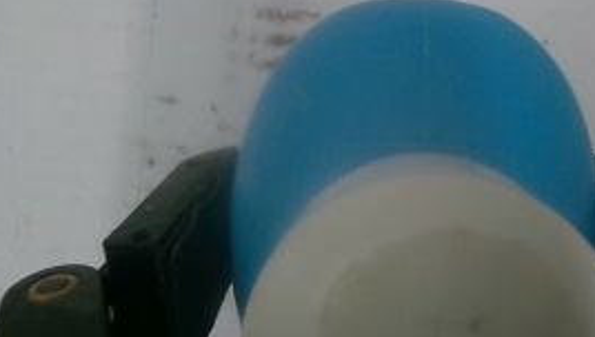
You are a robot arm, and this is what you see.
Depth order question: does the surface at (x=489, y=3) come after the surface at (x=154, y=258) going away from the camera? True or false?
=> True
depth of the surface at (x=103, y=12)
I need it in centimeters.
=> 23.0
The surface at (x=194, y=3) is how far from the camera, in centimeters?
=> 22.2
Is the surface at (x=278, y=45) or is the surface at (x=69, y=213) the farther one from the camera?
=> surface at (x=69, y=213)
Are the camera and the surface at (x=556, y=54) separated by more than 10 cm? True or false?
=> True
Work out how far the surface at (x=556, y=54) is from the surface at (x=154, y=258). I need it in centimeters.
=> 19.5
